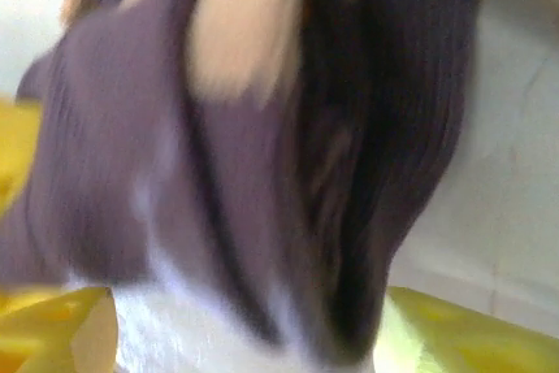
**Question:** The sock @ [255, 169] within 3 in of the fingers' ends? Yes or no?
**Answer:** Yes

